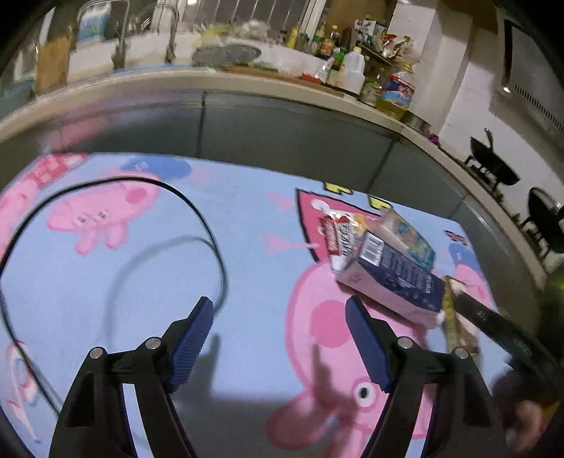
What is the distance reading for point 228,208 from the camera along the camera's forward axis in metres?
0.259

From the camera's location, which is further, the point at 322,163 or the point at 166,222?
the point at 322,163

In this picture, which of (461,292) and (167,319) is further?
(461,292)

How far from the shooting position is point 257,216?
0.261m

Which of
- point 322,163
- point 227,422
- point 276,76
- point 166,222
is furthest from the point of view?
point 322,163

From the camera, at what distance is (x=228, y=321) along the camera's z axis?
168 mm

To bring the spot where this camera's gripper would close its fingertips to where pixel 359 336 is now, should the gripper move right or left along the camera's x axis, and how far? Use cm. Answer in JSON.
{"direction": "right", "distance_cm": 4.0}

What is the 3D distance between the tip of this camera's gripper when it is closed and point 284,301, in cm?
6.6

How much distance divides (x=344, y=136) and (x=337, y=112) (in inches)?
4.19

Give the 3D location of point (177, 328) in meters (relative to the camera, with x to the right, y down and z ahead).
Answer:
(-0.045, 0.038, 0.083)

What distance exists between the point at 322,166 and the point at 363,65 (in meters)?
0.552

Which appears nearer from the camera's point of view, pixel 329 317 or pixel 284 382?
pixel 284 382

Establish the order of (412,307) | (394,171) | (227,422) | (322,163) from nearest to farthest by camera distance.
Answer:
(227,422) < (412,307) < (322,163) < (394,171)

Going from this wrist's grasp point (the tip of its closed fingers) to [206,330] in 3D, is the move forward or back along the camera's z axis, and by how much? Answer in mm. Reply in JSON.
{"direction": "back", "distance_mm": 27}

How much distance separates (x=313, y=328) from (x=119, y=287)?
0.181 m

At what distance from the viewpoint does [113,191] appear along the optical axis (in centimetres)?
22.9

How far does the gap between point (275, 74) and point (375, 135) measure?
0.443 meters

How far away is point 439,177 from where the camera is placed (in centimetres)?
61.9

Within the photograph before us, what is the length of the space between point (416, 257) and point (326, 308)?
0.139m

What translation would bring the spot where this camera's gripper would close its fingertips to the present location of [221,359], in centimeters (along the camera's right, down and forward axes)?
(-4.4, 5.6, 1.4)

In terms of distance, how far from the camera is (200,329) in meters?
0.095

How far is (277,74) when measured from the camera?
0.501 metres

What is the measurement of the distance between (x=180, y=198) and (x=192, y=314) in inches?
7.80

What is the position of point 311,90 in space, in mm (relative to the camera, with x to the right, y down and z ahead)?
(91, -425, 489)

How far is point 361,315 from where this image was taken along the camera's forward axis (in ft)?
0.310

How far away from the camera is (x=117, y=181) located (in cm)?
24.4

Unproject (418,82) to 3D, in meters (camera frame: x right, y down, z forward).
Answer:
(0.806, -0.921, 0.791)
